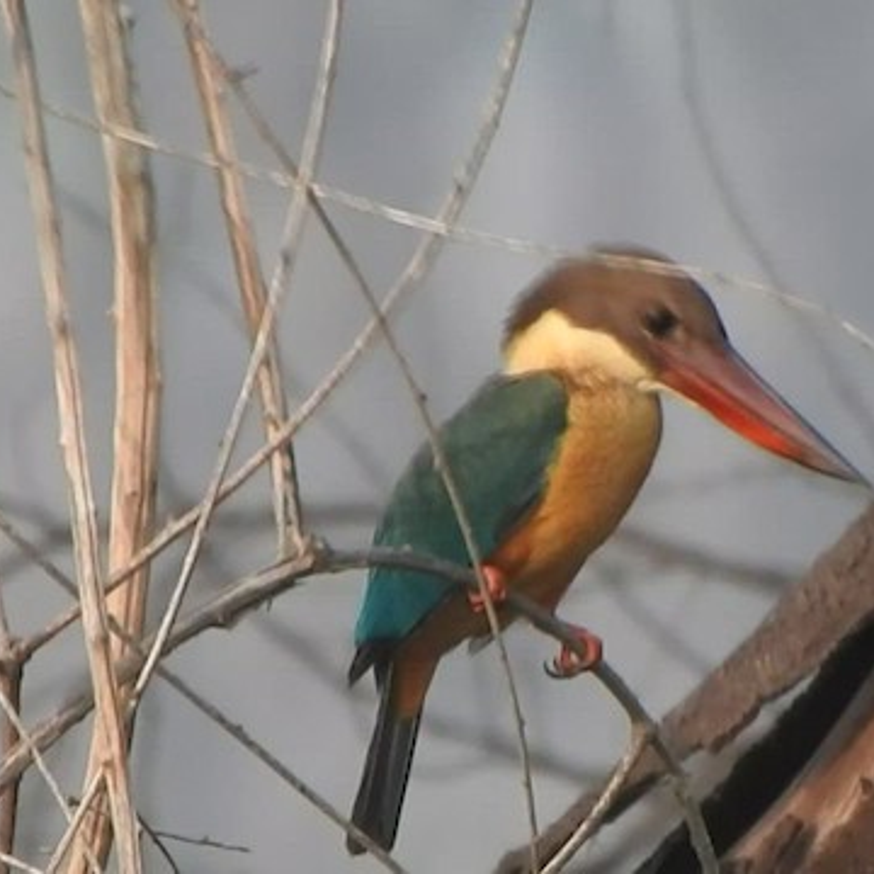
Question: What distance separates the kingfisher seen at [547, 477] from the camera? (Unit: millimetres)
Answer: 1353 millimetres.

